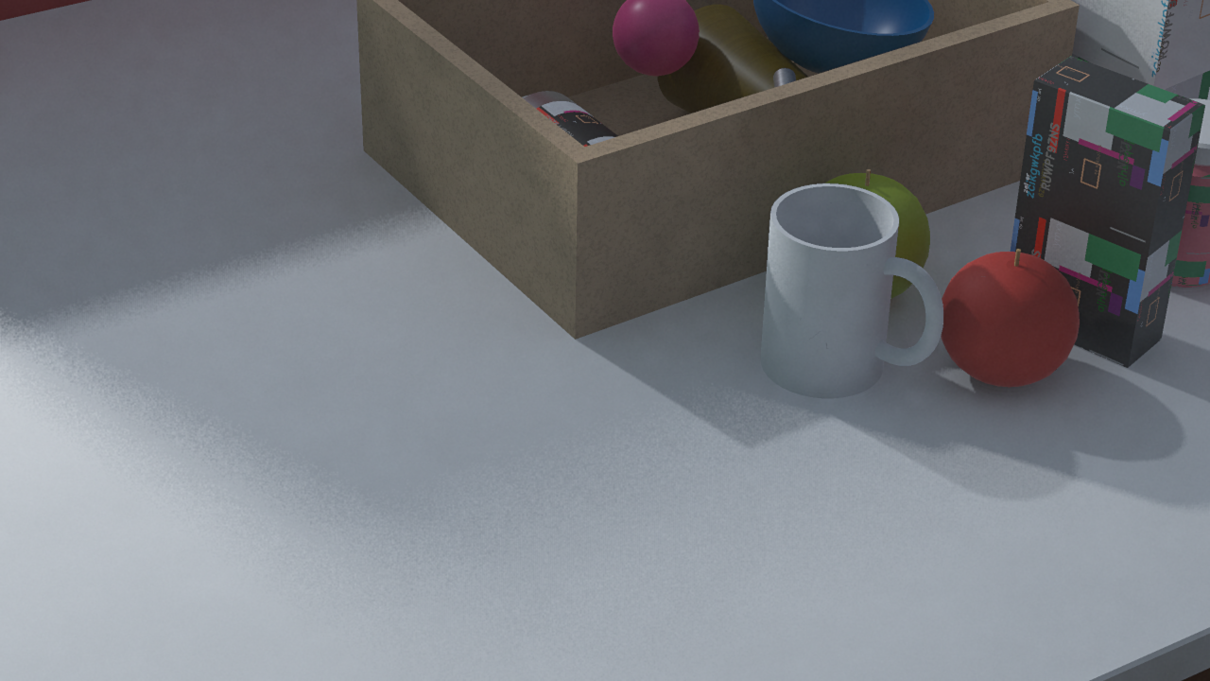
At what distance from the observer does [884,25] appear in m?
1.572

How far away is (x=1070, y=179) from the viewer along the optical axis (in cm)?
132.8

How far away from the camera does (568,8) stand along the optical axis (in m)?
1.572

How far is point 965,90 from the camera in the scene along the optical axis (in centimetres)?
146.1

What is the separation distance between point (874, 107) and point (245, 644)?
52.5 centimetres

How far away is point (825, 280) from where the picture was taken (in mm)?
1285

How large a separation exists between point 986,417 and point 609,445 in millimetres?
216

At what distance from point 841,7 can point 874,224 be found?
301 millimetres

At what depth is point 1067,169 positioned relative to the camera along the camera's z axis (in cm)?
132.7

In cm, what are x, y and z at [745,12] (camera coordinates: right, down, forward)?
(10.0, -23.4, 166.6)

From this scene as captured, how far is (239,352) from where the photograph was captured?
4.451ft

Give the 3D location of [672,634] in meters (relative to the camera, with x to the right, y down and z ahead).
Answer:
(0.034, 0.147, 1.163)

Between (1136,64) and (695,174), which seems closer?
(695,174)

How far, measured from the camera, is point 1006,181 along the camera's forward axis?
1528 mm

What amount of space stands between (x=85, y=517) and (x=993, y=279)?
0.514 m

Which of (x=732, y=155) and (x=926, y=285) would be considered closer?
(x=926, y=285)

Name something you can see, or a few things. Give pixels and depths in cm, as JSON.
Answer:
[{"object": "mug", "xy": [837, 292], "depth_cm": 128.9}, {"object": "ball", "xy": [655, 35], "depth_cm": 149.7}]

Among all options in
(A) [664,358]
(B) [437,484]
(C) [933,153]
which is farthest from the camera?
(C) [933,153]
